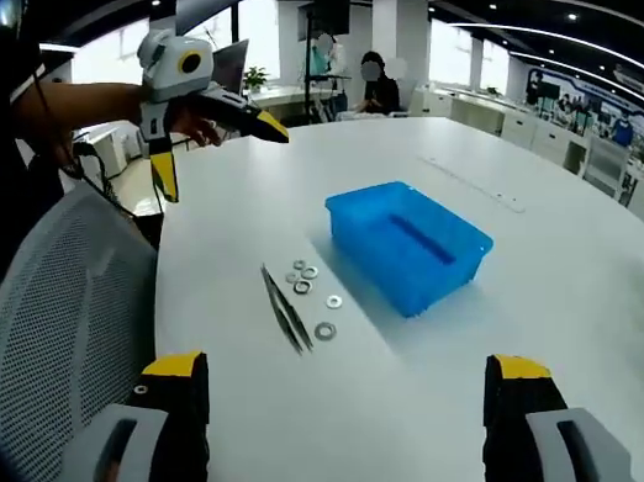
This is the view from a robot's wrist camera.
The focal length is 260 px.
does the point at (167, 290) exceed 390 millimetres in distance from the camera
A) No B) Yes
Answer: A
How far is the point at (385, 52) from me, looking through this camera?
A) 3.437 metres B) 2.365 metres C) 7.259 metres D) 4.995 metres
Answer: A
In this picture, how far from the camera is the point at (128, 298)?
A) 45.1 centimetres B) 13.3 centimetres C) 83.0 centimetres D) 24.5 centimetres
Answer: D
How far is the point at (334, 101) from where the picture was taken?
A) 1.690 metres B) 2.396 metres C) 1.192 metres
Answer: B
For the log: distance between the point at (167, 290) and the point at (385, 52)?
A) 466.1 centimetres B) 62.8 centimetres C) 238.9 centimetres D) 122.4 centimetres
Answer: A
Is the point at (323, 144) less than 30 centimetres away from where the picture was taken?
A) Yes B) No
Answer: B
